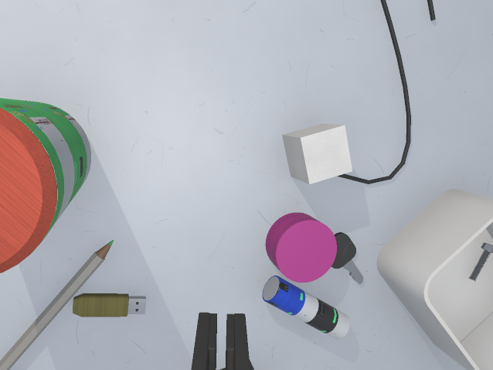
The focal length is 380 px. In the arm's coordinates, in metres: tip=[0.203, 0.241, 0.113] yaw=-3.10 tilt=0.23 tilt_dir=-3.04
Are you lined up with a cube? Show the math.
Cube: at (317, 152)
Where the gripper would land: (176, 221)
Offset right in the image ~ 0.089 m
Offset up in the image ~ 0.051 m
Image right, in the arm's axes = (cos(yaw), sin(yaw)) = (cos(-3.10), sin(-3.10)) = (-0.999, -0.042)
Image up, in the arm's axes = (-sin(yaw), cos(yaw)) = (0.042, -0.999)
Move = offset right * image right + offset up * image up = 0.089 * (-0.999, -0.042) + 0.051 * (0.042, -0.999) = (-0.087, -0.055) m
New position = tip + move = (0.203, 0.241) + (-0.087, -0.055) = (0.116, 0.186) m
Length of the move = sqrt((-0.087)**2 + (-0.055)**2) = 0.103 m
Lined up (within 0.02 m)? 0.103 >= 0.02, so no
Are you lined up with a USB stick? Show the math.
USB stick: at (108, 305)
Where the gripper would land: (176, 221)
Offset right in the image ~ -0.048 m
Offset up in the image ~ -0.056 m
Image right, in the arm's axes = (cos(yaw), sin(yaw)) = (cos(-3.10), sin(-3.10)) = (-0.999, -0.042)
Image up, in the arm's axes = (-sin(yaw), cos(yaw)) = (0.042, -0.999)
Move = offset right * image right + offset up * image up = -0.048 * (-0.999, -0.042) + (-0.056) * (0.042, -0.999) = (0.046, 0.058) m
New position = tip + move = (0.203, 0.241) + (0.046, 0.058) = (0.249, 0.299) m
Length of the move = sqrt(0.046**2 + 0.058**2) = 0.074 m
Lined up (within 0.02 m)? 0.074 >= 0.02, so no
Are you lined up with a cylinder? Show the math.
Cylinder: at (300, 247)
Where the gripper would land: (176, 221)
Offset right in the image ~ 0.085 m
Offset up in the image ~ -0.017 m
Image right, in the arm's axes = (cos(yaw), sin(yaw)) = (cos(-3.10), sin(-3.10)) = (-0.999, -0.042)
Image up, in the arm's axes = (-sin(yaw), cos(yaw)) = (0.042, -0.999)
Move = offset right * image right + offset up * image up = 0.085 * (-0.999, -0.042) + (-0.017) * (0.042, -0.999) = (-0.086, 0.013) m
New position = tip + move = (0.203, 0.241) + (-0.086, 0.013) = (0.117, 0.254) m
Length of the move = sqrt((-0.086)**2 + 0.013**2) = 0.087 m
Lined up (within 0.02 m)? 0.087 >= 0.02, so no
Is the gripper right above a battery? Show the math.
Battery: at (305, 307)
Where the gripper would land: (176, 221)
Offset right in the image ~ 0.092 m
Offset up in the image ~ -0.064 m
Image right, in the arm's axes = (cos(yaw), sin(yaw)) = (cos(-3.10), sin(-3.10)) = (-0.999, -0.042)
Image up, in the arm's axes = (-sin(yaw), cos(yaw)) = (0.042, -0.999)
Move = offset right * image right + offset up * image up = 0.092 * (-0.999, -0.042) + (-0.064) * (0.042, -0.999) = (-0.095, 0.060) m
New position = tip + move = (0.203, 0.241) + (-0.095, 0.060) = (0.108, 0.301) m
Length of the move = sqrt((-0.095)**2 + 0.060**2) = 0.112 m
Lined up (within 0.02 m)? 0.112 >= 0.02, so no
